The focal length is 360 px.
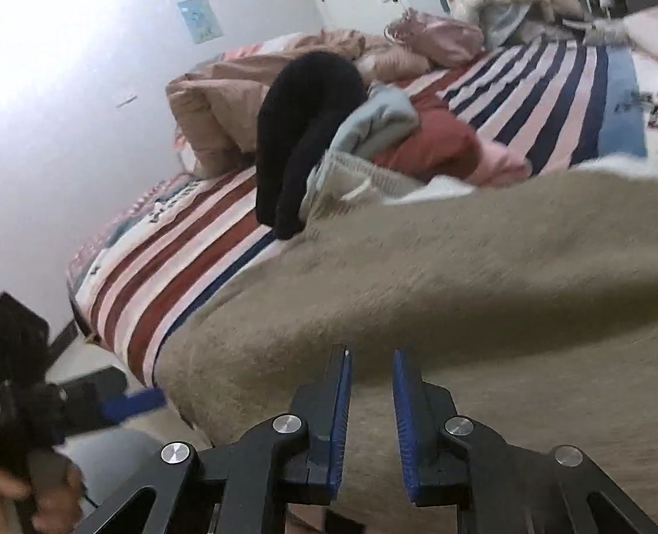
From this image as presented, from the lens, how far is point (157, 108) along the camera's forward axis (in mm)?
2197

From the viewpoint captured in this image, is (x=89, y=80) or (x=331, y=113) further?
(x=89, y=80)

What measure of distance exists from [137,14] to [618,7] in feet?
9.648

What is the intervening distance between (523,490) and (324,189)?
312 millimetres

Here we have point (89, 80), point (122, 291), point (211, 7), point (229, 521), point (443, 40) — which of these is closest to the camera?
point (229, 521)

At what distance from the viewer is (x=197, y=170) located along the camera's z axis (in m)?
0.828

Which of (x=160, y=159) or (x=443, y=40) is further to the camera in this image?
(x=160, y=159)

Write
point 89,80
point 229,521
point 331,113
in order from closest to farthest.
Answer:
point 229,521, point 331,113, point 89,80

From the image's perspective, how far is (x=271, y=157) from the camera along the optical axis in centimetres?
37.4

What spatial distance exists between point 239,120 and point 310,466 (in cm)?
76.5

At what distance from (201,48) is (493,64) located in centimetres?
239.3

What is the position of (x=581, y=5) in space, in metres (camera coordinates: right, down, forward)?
(1.221, -1.339, 1.123)

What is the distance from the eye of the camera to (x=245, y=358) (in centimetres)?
20.8

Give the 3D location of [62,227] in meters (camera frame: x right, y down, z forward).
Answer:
(-1.716, -0.245, 1.839)

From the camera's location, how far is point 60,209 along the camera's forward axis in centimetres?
182.1

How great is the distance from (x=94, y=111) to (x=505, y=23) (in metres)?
2.478

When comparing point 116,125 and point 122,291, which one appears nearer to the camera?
point 122,291

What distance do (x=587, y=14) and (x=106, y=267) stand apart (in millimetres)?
2262

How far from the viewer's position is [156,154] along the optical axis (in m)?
2.256

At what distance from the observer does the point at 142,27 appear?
194.8 centimetres

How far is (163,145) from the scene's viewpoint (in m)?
2.278

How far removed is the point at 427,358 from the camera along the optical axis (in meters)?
0.169

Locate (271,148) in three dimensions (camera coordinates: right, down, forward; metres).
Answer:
(-0.063, -0.126, 0.371)
